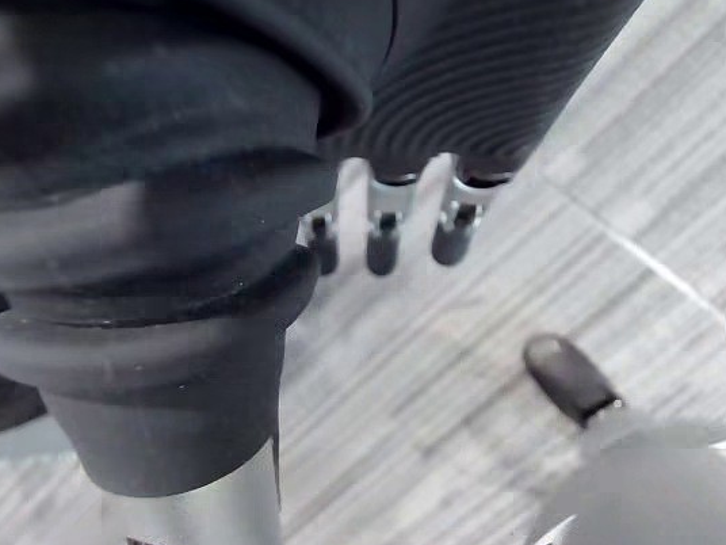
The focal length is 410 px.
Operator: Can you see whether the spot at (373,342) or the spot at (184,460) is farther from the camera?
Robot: spot at (373,342)
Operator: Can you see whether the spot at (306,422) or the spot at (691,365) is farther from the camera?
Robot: spot at (306,422)
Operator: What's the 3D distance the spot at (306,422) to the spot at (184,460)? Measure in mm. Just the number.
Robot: 630
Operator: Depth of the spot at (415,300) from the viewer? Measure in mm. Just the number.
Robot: 622
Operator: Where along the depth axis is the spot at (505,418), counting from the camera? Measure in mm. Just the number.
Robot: 564
